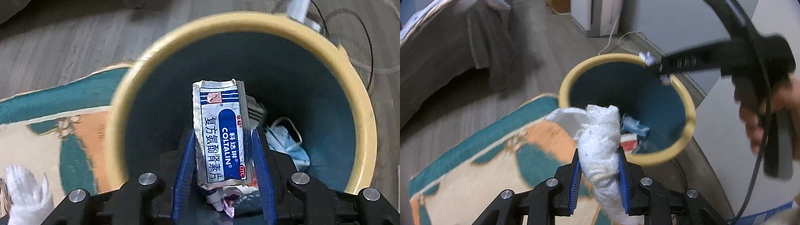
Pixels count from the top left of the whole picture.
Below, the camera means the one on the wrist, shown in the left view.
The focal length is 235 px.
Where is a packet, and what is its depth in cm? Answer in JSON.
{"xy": [221, 131], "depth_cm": 11.7}
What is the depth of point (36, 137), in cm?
25.8
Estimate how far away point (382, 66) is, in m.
0.467
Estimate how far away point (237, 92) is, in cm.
12.4
